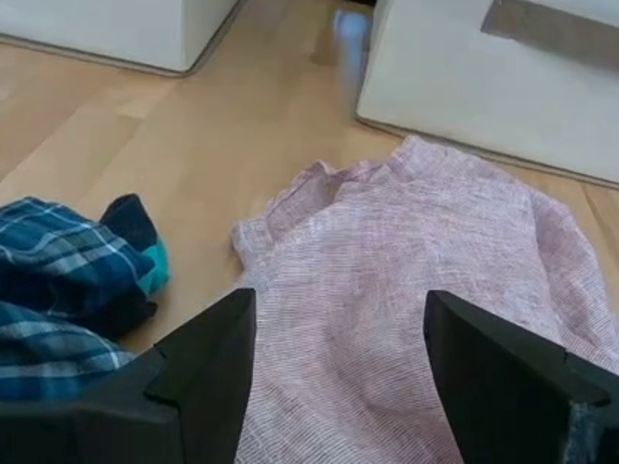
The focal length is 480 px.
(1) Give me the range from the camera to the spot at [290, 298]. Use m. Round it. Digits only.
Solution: 0.18
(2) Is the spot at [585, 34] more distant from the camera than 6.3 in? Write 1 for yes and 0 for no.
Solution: 1
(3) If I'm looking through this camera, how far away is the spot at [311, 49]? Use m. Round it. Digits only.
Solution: 0.48
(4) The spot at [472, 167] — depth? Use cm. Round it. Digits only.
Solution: 27
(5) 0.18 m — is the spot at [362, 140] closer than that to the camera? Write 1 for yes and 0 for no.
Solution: 0
